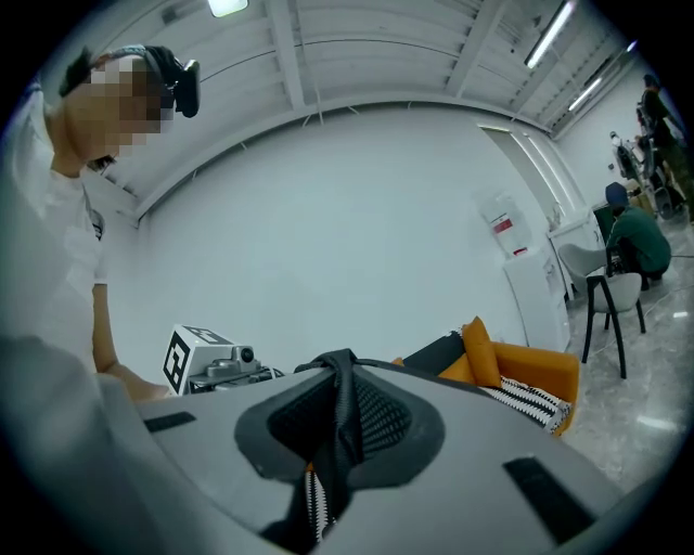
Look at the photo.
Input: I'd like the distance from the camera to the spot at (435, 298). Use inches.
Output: approx. 35.7 inches
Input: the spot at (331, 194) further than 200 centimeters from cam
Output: no
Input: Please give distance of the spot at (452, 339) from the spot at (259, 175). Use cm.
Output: approx. 173.6 centimeters
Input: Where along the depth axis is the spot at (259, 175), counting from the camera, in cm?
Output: approx. 105.2 centimeters
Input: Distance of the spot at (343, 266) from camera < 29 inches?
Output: no
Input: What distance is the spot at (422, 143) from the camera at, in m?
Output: approx. 1.122 meters
